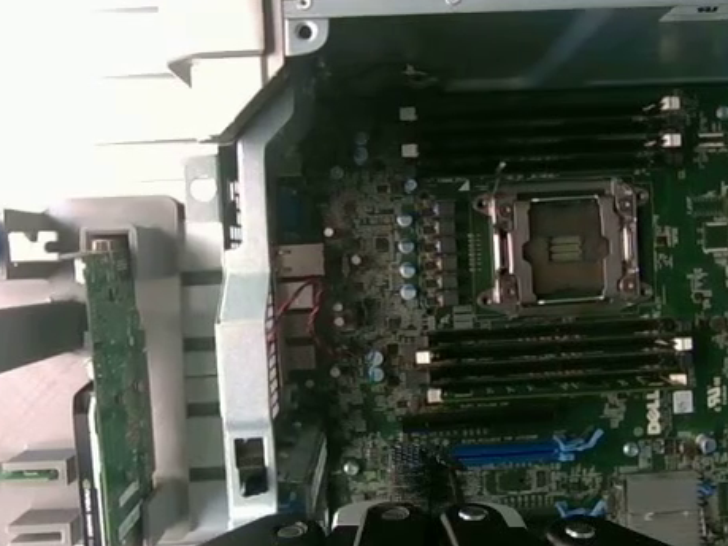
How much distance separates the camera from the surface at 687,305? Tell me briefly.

It's 35.7 cm away.

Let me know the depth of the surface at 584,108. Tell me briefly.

Roughly 35.1 cm from the viewpoint.

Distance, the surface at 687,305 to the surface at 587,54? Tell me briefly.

Best guess: 16.1 cm.

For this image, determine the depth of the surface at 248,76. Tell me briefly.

Approximately 21.0 cm.

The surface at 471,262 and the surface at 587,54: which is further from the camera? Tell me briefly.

the surface at 471,262

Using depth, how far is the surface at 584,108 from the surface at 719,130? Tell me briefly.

About 8.3 cm, straight-line.

